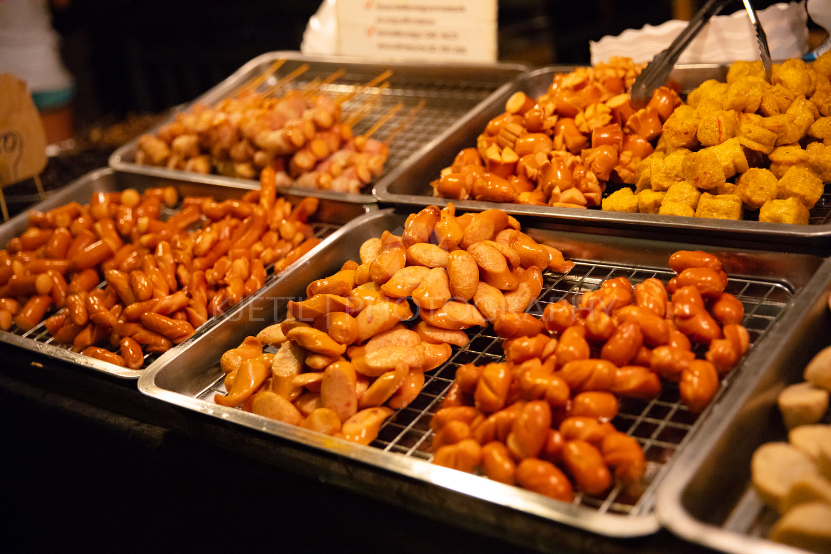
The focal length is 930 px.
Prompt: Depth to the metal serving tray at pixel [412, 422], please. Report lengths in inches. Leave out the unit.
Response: 23.5

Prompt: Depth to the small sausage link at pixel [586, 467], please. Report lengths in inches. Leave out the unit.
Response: 20.3

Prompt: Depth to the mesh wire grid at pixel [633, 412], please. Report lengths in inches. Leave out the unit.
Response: 22.4

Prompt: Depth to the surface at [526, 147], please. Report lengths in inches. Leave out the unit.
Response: 32.2

